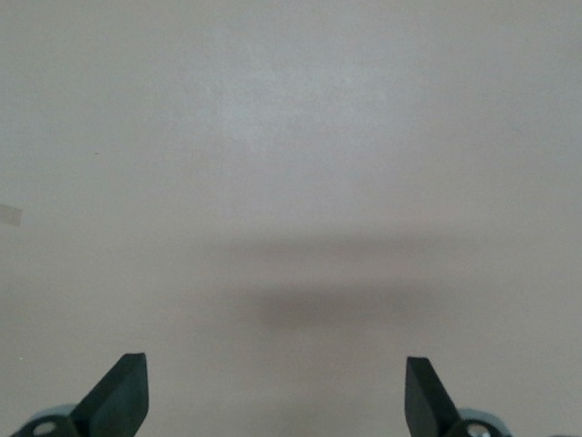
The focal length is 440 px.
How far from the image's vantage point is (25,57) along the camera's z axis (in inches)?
21.69

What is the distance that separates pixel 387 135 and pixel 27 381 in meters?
0.576

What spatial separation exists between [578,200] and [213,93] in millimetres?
482

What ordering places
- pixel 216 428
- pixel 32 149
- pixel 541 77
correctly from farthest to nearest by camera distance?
pixel 216 428 → pixel 32 149 → pixel 541 77

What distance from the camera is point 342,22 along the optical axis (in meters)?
0.529

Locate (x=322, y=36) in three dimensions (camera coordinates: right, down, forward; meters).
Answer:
(0.039, -0.224, 0.532)

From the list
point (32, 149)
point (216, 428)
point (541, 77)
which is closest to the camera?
point (541, 77)

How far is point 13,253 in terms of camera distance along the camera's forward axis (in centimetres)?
58.4

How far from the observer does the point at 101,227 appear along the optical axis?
574 mm

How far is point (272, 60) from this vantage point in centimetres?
53.8

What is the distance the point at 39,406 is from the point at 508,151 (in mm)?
705

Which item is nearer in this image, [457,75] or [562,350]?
[457,75]

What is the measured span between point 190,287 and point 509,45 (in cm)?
50.7

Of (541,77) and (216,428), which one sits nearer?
(541,77)

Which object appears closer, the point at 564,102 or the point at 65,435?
the point at 65,435

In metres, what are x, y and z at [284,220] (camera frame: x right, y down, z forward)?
(-0.008, 0.003, 0.563)

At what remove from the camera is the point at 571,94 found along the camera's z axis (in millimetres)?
527

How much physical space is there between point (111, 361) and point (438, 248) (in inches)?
17.95

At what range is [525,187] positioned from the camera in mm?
545

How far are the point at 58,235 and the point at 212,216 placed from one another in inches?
7.98

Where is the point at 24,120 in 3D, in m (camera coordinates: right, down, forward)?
(-0.336, -0.124, 0.561)

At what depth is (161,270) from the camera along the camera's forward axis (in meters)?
0.578

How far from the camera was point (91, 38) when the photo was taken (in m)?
0.545
